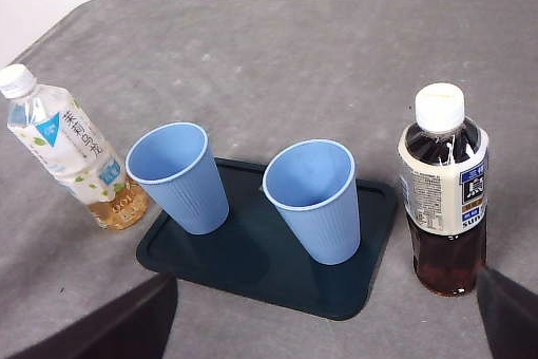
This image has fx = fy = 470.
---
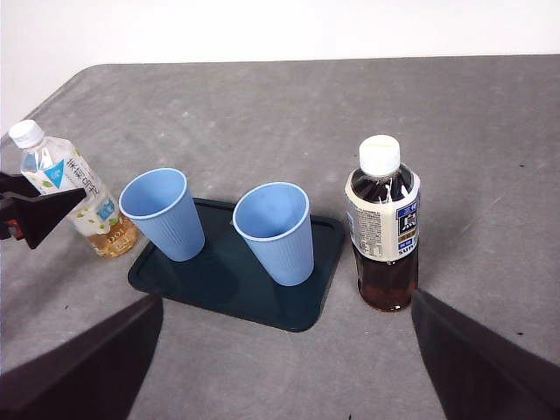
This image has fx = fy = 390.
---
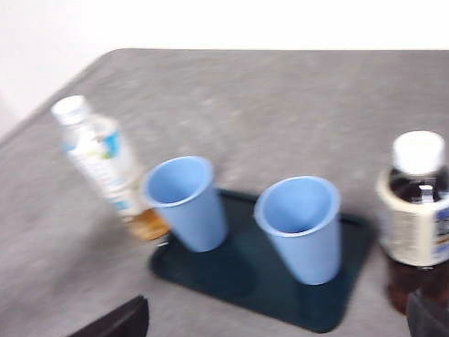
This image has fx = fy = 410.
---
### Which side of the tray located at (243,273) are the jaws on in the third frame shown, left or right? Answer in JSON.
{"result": "right"}

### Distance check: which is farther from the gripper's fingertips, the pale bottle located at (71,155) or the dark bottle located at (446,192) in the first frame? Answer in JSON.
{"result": "pale bottle"}

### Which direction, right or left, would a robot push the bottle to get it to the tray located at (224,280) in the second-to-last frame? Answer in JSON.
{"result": "right"}

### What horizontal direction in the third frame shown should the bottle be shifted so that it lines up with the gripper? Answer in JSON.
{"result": "right"}

